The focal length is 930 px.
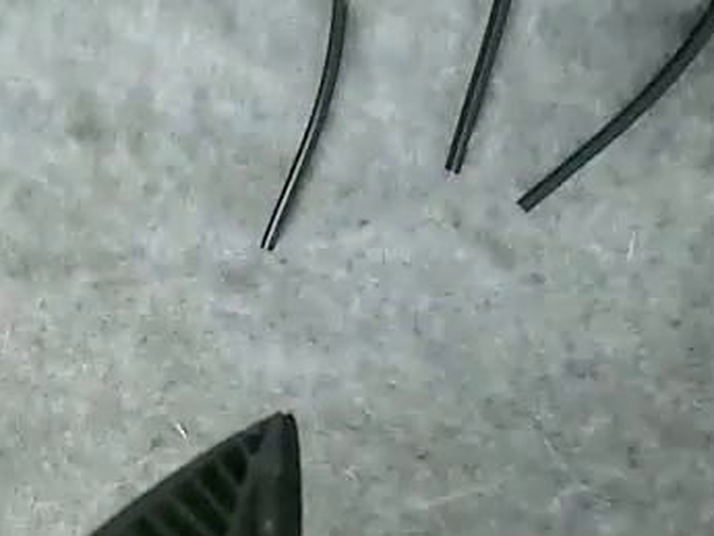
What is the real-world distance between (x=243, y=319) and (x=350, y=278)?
0.028 metres

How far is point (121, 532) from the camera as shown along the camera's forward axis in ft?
0.321

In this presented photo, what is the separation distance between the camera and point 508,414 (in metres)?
0.235

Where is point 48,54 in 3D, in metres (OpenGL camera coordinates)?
(-0.068, 0.047, -0.211)

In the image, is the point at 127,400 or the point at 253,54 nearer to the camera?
the point at 253,54

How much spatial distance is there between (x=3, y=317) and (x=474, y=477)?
0.409 ft

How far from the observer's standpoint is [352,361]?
231 mm

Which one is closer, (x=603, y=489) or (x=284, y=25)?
(x=284, y=25)

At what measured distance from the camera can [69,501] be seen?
24.4 cm

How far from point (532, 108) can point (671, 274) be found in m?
0.053

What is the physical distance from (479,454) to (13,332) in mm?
120

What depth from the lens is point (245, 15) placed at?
20.8cm

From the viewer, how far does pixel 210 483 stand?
111 mm

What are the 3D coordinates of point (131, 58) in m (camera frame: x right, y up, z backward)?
(-0.050, 0.046, -0.211)

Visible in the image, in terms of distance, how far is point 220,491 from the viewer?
0.363ft

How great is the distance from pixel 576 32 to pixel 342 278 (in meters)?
0.078

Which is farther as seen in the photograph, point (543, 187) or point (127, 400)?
point (127, 400)

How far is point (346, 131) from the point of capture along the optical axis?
0.215 meters

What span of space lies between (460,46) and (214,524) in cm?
13.6

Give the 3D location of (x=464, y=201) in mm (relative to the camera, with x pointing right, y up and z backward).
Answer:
(25, 16, -220)

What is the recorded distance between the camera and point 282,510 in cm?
11.5
